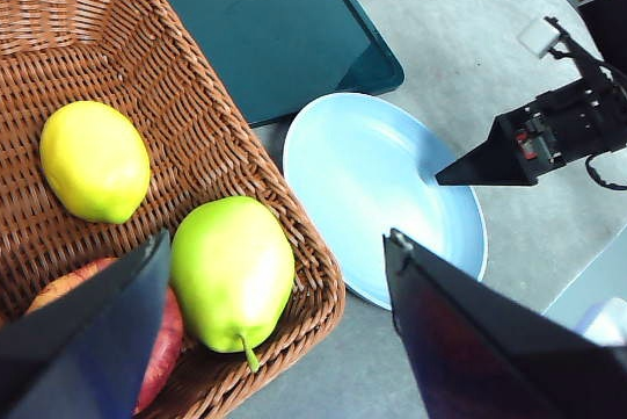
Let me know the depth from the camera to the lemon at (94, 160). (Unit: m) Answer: 0.289m from the camera.
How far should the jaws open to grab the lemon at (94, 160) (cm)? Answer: Around 6.0cm, I'd say.
